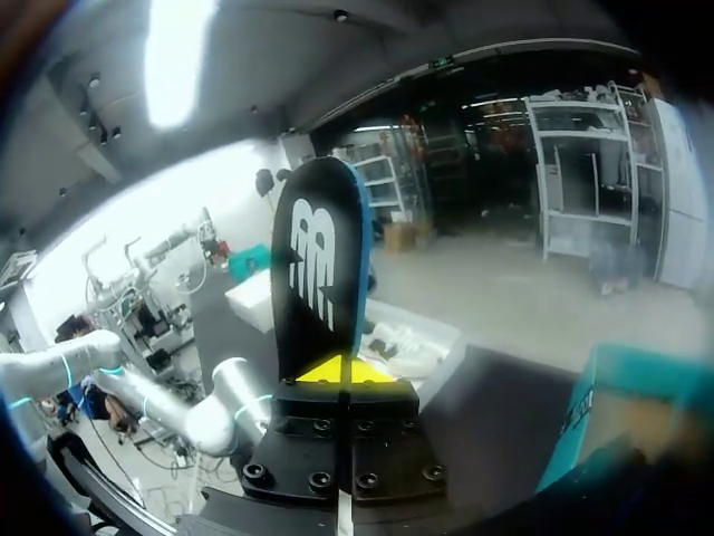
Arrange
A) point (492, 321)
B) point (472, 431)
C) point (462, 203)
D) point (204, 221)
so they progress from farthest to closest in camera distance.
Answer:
point (462, 203), point (492, 321), point (204, 221), point (472, 431)

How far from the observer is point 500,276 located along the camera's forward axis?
2.08 metres

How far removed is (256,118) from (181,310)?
3974mm

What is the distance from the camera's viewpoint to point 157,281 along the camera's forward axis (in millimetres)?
3030

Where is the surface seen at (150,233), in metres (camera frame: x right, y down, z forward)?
(-3.340, -0.592, 2.866)

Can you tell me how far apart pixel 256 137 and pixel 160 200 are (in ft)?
7.40

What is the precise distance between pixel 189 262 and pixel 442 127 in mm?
4949

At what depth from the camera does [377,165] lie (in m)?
3.68

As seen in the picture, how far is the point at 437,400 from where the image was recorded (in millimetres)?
465

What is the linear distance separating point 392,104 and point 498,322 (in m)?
3.81

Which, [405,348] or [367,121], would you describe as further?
[367,121]

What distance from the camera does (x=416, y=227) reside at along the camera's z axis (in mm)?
3341

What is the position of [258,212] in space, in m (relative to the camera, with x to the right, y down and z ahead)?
(-1.755, -1.086, 4.208)

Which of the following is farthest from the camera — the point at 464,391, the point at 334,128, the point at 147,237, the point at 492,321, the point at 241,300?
the point at 334,128

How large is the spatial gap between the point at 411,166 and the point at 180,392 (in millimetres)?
3776

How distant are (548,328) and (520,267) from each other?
3.275 ft

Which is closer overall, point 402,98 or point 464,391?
point 464,391

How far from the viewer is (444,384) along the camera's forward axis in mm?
497

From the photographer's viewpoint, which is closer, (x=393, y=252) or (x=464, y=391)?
(x=464, y=391)

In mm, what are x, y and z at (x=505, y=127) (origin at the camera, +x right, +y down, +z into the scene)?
(2288, -2068, 2416)

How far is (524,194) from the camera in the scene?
2.79 meters

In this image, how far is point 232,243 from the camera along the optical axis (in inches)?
154.36

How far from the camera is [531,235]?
2556mm
